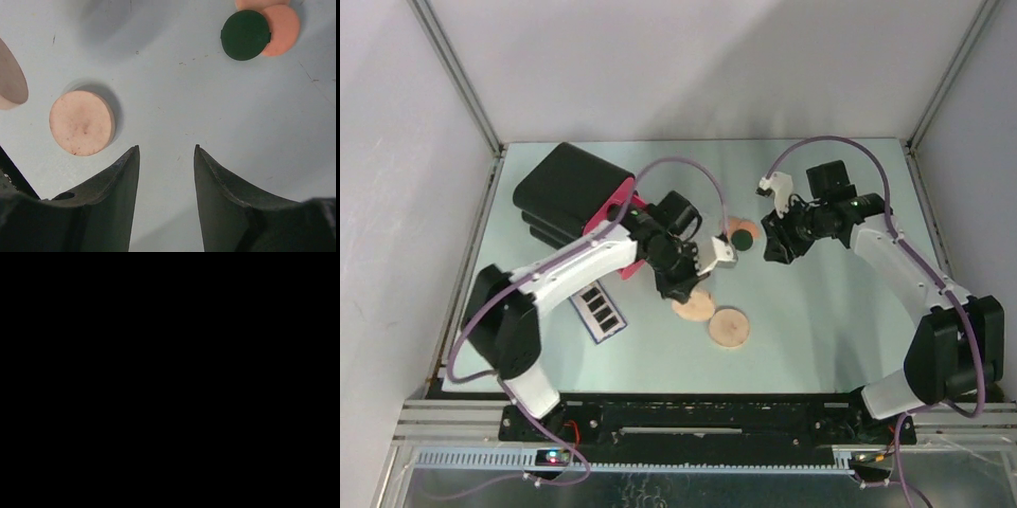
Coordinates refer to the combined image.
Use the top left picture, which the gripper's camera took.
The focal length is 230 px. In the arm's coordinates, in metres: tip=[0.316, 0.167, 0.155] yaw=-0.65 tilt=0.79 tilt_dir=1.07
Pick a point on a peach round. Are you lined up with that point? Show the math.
Peach round: pixel (282, 28)
Spot straight below the gripper: (183, 126)
Offset right in the image: about 0.108 m
Offset up in the image: about 0.110 m
Image right, in the arm's axes = (cos(yaw), sin(yaw)) = (cos(-0.65), sin(-0.65)) = (0.796, -0.605)
Image up, in the arm's axes = (-sin(yaw), cos(yaw)) = (0.605, 0.796)
Move = offset right * image right + offset up * image up = 0.108 * (0.796, -0.605) + 0.110 * (0.605, 0.796) = (0.153, 0.022) m
Target = tip + move = (0.316, 0.167) + (0.153, 0.022) = (0.469, 0.189) m
Distance to move = sqrt(0.153^2 + 0.022^2) = 0.155 m
Lined up (within 0.02 m)? 0.155 >= 0.02, so no
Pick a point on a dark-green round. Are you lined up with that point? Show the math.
Dark-green round: pixel (245, 35)
Spot straight below the gripper: (183, 126)
Offset right in the image: about 0.071 m
Offset up in the image: about 0.104 m
Image right, in the arm's axes = (cos(yaw), sin(yaw)) = (cos(-0.65), sin(-0.65)) = (0.796, -0.605)
Image up, in the arm's axes = (-sin(yaw), cos(yaw)) = (0.605, 0.796)
Move = offset right * image right + offset up * image up = 0.071 * (0.796, -0.605) + 0.104 * (0.605, 0.796) = (0.119, 0.040) m
Target = tip + move = (0.316, 0.167) + (0.119, 0.040) = (0.435, 0.207) m
Distance to move = sqrt(0.119^2 + 0.040^2) = 0.126 m
Lined up (within 0.02 m)? 0.126 >= 0.02, so no
